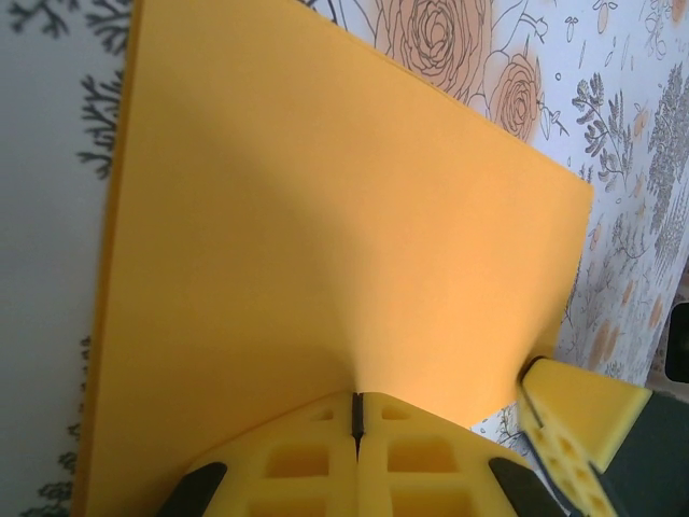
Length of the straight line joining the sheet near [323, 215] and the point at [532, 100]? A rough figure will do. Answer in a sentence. I get 8 cm.
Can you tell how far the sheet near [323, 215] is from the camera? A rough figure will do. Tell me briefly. Around 7 cm.
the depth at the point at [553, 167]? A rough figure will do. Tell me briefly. Maybe 14 cm.
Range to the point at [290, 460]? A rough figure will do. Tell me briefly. 7 cm from the camera.
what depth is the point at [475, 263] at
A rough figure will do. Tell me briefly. About 12 cm from the camera.
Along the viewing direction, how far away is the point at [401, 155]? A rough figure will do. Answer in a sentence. It's roughly 9 cm from the lens.
